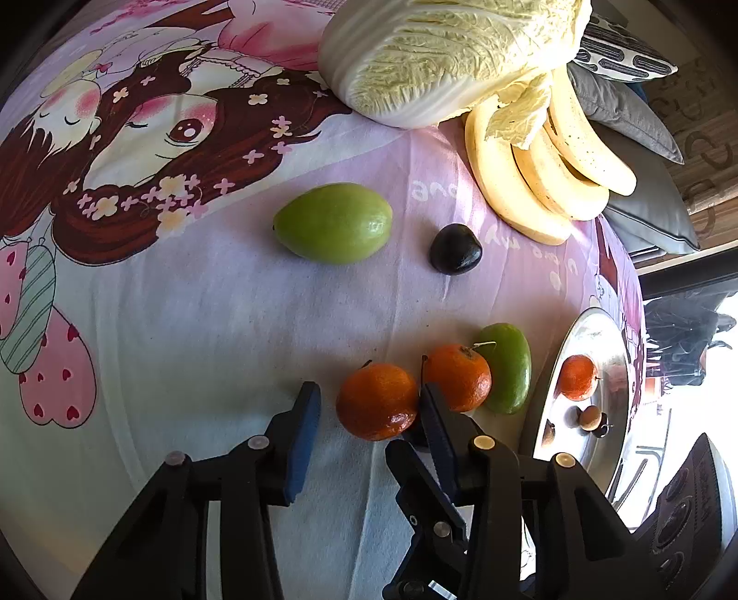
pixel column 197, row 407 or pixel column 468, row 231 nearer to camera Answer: pixel column 197, row 407
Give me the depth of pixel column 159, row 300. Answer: 10.2 cm
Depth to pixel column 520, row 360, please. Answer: 14.4 cm
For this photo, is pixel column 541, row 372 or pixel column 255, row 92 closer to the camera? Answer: pixel column 255, row 92
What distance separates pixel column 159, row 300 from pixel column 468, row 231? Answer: 16.4 cm
